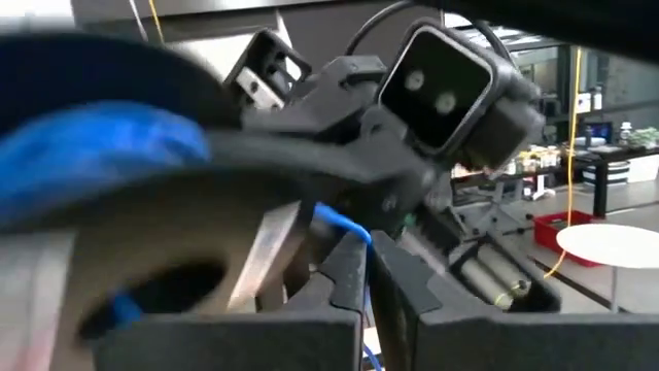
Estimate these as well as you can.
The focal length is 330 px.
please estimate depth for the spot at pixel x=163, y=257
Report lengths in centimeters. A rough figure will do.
7 centimeters
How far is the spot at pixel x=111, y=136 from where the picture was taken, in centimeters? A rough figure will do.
6 centimeters
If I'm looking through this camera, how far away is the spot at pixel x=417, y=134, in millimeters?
150 millimeters
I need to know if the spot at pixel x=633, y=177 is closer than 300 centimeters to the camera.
no
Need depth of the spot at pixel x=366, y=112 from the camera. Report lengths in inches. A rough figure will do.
5 inches
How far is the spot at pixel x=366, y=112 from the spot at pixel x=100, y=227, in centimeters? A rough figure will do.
10 centimeters
